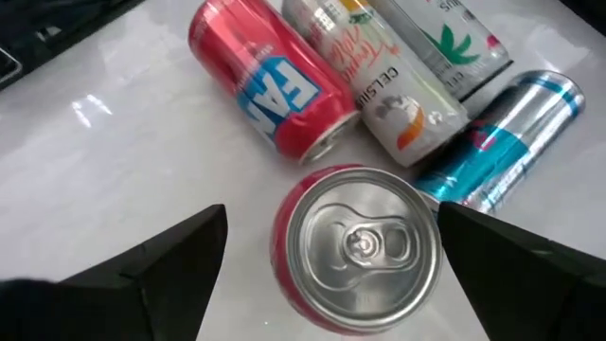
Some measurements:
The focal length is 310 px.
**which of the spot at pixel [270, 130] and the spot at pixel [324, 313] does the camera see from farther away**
the spot at pixel [270, 130]

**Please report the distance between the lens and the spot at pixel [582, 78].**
27.9 centimetres

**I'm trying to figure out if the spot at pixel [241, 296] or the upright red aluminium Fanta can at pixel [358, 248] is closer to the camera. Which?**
the upright red aluminium Fanta can at pixel [358, 248]

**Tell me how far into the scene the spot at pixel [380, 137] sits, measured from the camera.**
21.8 centimetres

